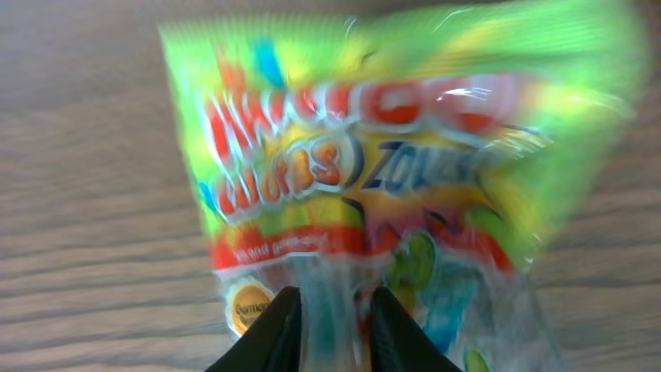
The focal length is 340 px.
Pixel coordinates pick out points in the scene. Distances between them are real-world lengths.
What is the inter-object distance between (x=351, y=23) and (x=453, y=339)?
0.436 feet

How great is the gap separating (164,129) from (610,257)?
187mm

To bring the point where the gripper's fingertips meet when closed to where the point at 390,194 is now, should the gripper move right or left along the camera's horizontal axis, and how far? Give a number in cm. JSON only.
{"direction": "right", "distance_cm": 2.3}

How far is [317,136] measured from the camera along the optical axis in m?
0.13

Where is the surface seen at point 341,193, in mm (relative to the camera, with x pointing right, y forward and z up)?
(3, 131, -3)

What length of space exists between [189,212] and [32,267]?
0.08 m

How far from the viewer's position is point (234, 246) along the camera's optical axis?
0.446ft

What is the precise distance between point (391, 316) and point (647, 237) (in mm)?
116

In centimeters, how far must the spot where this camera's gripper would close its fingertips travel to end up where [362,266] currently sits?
3.4

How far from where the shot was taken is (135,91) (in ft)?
0.49

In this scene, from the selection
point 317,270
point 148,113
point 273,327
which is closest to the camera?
point 273,327

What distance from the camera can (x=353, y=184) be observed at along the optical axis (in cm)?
13.1

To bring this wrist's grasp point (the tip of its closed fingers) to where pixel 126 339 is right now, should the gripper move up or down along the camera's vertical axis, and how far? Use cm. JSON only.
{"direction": "down", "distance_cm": 3.1}

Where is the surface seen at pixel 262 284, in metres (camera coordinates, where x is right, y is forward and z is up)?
(-0.028, 0.131, -0.038)

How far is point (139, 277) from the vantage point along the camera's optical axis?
0.469 ft

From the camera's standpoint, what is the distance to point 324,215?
0.13 metres

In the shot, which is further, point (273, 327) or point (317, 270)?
point (317, 270)

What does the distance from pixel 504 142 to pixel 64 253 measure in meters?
0.19

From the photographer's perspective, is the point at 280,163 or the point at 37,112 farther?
the point at 37,112

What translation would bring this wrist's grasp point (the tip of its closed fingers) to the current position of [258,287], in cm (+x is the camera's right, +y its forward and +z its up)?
(-2.8, 3.6, -0.6)

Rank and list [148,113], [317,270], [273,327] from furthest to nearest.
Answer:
[148,113] → [317,270] → [273,327]

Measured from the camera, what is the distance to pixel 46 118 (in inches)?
6.07

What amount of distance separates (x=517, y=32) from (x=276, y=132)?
105 mm

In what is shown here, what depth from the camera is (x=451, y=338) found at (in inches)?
4.93

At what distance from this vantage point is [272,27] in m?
0.14

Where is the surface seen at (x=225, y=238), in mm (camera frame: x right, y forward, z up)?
(-44, 138, -21)
